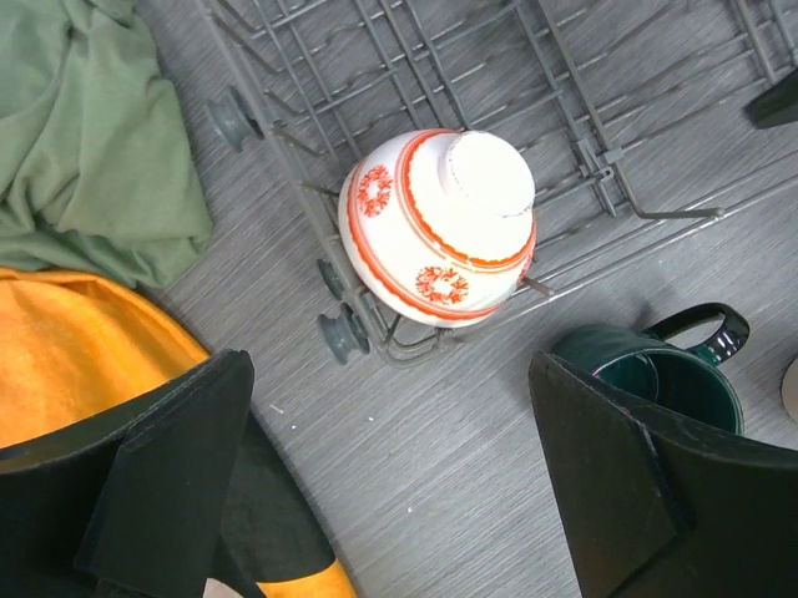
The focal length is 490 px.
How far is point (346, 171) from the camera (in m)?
0.320
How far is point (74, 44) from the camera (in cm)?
27.5
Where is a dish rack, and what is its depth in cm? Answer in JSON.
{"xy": [392, 67], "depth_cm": 30.3}
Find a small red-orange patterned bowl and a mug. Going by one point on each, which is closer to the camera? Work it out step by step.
Small red-orange patterned bowl: pixel (437, 221), depth ≈ 22.6 cm
Mug: pixel (677, 379), depth ≈ 28.5 cm
Depths: 22.6 < 28.5
Closer to the camera: small red-orange patterned bowl
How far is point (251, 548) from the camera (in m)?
0.320
